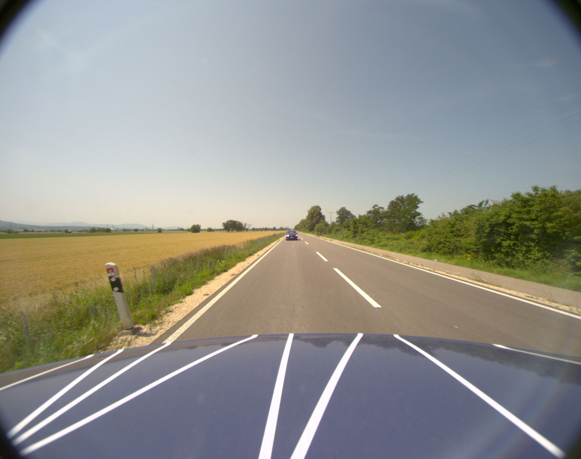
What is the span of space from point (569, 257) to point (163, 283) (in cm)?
1321

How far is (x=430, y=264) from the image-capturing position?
11.1 meters

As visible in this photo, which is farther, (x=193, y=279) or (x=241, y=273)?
(x=241, y=273)

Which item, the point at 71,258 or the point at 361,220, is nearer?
the point at 71,258

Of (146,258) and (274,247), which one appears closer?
(146,258)

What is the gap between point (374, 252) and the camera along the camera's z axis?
16808 mm

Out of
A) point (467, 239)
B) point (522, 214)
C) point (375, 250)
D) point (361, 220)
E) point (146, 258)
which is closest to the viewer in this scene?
point (522, 214)

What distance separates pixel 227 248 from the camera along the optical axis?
43.0 feet

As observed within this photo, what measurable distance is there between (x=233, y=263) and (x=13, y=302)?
673 centimetres

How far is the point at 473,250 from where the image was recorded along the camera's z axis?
34.6ft

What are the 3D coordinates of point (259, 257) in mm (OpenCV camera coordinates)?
(-2057, 1642, 12911)

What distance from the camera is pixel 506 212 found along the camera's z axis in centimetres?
901

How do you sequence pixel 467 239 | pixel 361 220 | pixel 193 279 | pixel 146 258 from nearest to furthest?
pixel 193 279 → pixel 467 239 → pixel 146 258 → pixel 361 220

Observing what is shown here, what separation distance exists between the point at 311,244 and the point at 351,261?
11318 millimetres

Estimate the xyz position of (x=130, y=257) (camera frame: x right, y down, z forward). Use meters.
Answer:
(-12.69, 2.05, 16.10)

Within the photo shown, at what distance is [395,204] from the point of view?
66.3 meters

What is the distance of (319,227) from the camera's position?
66502 mm

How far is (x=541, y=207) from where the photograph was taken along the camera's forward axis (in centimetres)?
765

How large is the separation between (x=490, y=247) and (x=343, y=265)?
23.3ft

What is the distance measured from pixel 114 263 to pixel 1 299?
736 cm

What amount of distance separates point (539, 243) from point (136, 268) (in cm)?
1878

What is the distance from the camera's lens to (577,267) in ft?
22.5

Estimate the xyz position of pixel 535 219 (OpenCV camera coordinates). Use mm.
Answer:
(9248, -475, 7734)
